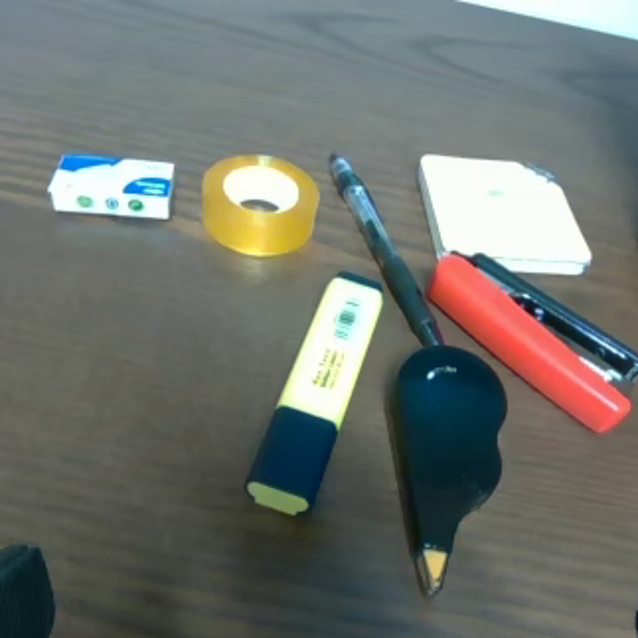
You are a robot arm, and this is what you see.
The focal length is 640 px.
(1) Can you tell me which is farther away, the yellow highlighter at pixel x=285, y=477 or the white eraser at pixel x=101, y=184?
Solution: white eraser
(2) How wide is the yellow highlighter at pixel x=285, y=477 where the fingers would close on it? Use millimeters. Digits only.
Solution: 24
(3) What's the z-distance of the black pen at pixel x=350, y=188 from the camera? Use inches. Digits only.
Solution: 13.1
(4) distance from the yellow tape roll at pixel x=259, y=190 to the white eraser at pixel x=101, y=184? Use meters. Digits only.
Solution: 0.073
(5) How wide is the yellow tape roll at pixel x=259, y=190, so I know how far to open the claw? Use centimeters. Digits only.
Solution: 5.2
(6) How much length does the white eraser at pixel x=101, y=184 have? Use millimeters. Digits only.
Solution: 53
